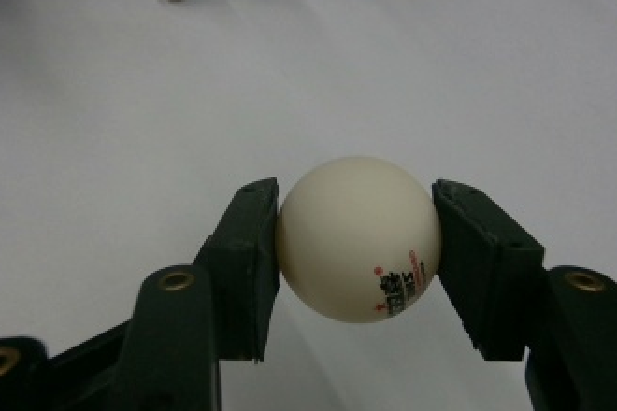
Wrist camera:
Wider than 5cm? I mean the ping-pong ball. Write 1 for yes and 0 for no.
0
